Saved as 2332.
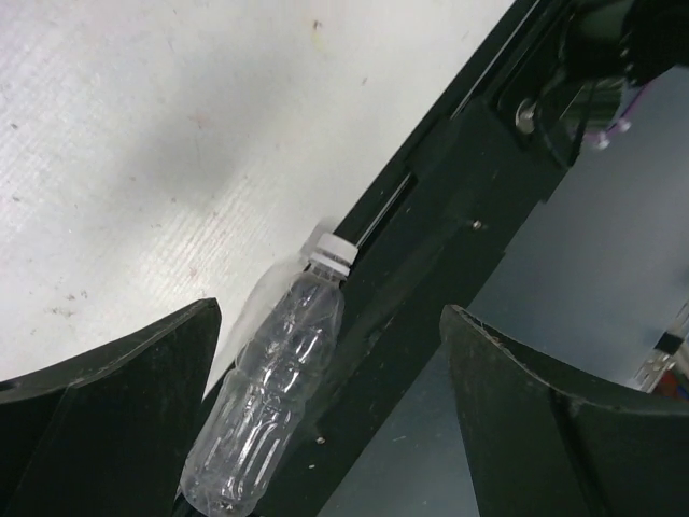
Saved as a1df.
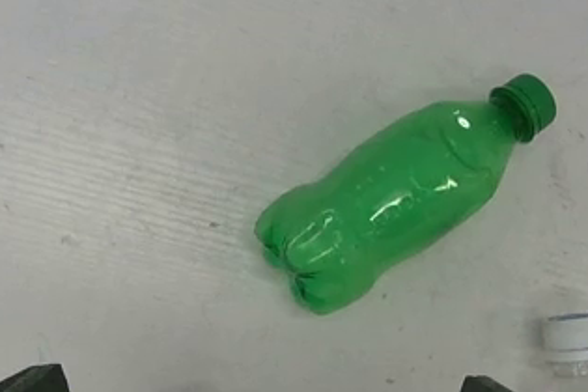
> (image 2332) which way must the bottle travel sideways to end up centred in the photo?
right
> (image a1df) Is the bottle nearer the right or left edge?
right
